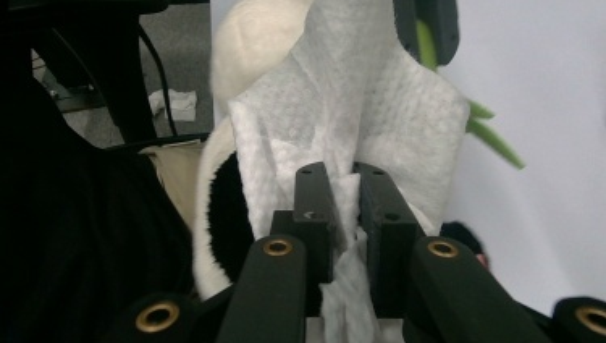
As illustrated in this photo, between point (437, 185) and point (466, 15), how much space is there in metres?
0.345

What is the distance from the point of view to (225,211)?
0.141m

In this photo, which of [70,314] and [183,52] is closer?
[70,314]

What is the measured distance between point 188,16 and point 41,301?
59.88 inches

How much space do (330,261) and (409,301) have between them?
19mm

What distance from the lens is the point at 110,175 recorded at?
0.386 m

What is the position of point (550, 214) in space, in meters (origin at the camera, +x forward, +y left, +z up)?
(0.259, -0.184, -0.032)

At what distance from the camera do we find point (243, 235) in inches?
5.33

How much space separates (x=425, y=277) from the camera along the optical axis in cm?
6.3

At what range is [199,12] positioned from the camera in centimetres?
156.5

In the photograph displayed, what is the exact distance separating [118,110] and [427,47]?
0.525 meters

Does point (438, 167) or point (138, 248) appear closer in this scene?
point (438, 167)

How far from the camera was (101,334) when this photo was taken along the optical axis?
1.003 feet

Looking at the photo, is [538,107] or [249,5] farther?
[538,107]

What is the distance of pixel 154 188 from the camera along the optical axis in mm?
405

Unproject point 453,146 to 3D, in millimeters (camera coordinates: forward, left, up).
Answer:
(125, -54, 9)

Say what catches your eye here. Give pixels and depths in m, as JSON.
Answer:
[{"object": "white wet wipe", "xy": [356, 123], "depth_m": 0.118}]

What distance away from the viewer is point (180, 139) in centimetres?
54.4
